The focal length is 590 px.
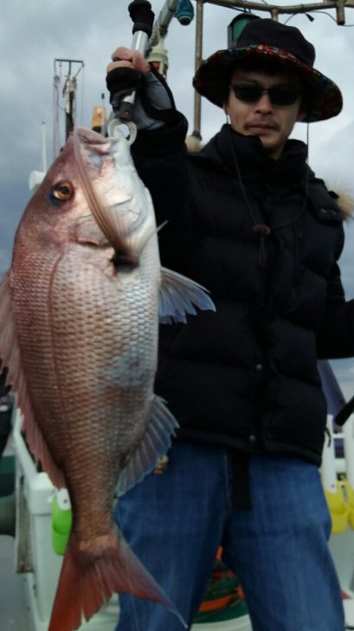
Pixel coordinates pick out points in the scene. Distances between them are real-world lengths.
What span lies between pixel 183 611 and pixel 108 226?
4.03 ft

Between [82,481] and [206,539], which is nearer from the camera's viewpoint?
[82,481]

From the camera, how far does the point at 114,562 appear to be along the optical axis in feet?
4.73

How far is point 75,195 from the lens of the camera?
4.81ft

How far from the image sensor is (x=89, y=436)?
142cm

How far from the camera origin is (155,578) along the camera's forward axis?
1786 millimetres

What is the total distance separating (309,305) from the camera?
81.7 inches

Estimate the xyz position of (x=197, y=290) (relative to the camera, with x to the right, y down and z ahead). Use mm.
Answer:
(53, -64, 1514)

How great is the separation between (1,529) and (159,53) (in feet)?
12.5

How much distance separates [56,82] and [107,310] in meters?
5.32

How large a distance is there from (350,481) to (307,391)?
1.71m

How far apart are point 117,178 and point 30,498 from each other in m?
2.21

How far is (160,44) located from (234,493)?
4.29 m

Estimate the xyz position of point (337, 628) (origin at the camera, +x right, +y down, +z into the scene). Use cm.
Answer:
(53, 104, 196)

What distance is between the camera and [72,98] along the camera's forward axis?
5837 mm

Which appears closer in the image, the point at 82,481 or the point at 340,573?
the point at 82,481

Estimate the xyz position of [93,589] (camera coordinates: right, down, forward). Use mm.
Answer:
(-201, 663, 1432)

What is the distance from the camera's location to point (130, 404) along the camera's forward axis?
143 centimetres

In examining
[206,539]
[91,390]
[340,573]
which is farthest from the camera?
[340,573]

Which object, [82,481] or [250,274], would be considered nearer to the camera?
[82,481]

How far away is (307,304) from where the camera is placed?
2.07m

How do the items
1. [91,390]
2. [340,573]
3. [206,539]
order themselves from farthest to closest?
[340,573] → [206,539] → [91,390]

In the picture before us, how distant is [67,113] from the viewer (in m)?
5.65
